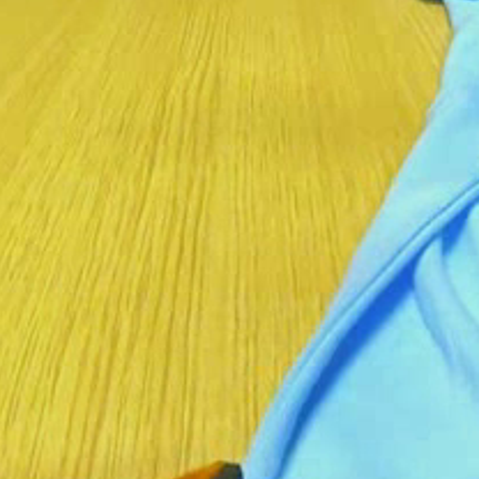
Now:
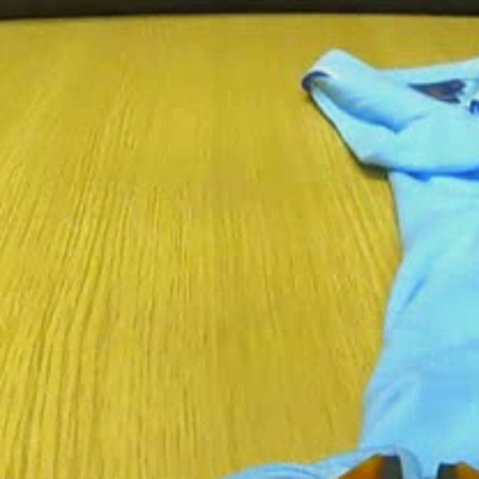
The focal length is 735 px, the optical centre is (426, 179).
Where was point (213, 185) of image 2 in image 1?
[299, 14]
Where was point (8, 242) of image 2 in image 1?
[130, 54]
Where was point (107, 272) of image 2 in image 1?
[215, 65]
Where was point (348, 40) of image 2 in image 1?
out of view
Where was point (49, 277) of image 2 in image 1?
[167, 70]
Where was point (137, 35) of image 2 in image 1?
out of view
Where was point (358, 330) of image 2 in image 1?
[421, 90]
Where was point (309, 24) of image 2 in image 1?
out of view
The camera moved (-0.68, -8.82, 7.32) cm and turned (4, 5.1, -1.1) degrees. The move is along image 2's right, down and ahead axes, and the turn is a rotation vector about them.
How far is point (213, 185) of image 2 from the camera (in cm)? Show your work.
In image 1: (299, 14)
Lens distortion: too large to triangulate
Depth by eye ≈ 35.5 cm
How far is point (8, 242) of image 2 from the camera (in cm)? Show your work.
In image 1: (130, 54)
Lens distortion: too large to triangulate
Depth by eye ≈ 29.2 cm
